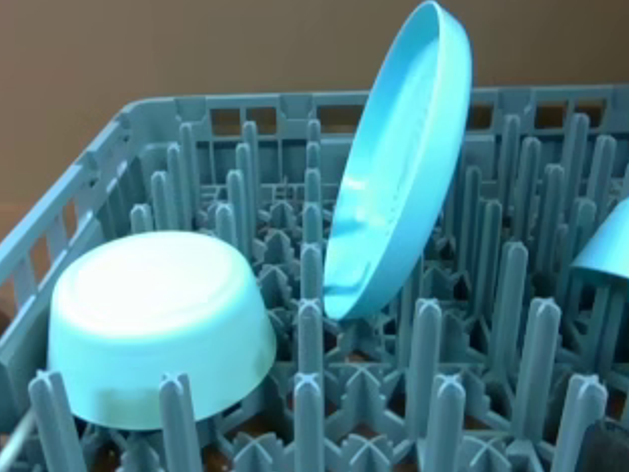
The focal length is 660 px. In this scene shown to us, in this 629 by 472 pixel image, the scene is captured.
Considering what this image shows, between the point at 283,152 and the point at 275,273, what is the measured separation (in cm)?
17.9

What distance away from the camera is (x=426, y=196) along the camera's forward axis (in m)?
0.289

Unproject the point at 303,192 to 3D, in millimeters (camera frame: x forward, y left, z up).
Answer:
(579, 11, 39)

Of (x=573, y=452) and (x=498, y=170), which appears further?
(x=498, y=170)

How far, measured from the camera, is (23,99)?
0.576 m

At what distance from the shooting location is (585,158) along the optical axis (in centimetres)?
54.3

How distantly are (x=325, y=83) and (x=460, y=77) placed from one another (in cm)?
30.7

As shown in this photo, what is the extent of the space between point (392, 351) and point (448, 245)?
0.433ft

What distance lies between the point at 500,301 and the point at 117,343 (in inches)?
7.88

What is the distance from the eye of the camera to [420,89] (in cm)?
41.2

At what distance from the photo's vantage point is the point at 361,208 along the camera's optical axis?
452 millimetres

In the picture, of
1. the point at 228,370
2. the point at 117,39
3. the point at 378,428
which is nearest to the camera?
the point at 228,370

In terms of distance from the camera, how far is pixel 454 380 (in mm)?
247

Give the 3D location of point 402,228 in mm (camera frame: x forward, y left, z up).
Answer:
(294, -38, 3)

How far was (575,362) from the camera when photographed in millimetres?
384

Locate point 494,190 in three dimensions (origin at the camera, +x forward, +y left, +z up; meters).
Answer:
(0.565, -0.152, 0.039)

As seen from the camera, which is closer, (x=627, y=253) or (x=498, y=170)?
(x=627, y=253)

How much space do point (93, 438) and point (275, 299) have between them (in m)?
0.160

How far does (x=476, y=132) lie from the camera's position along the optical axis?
1.951 ft

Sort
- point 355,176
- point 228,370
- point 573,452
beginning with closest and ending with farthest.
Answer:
1. point 573,452
2. point 228,370
3. point 355,176

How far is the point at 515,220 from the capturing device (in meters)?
0.508

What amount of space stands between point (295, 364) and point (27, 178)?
0.382m

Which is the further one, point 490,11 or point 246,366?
point 490,11
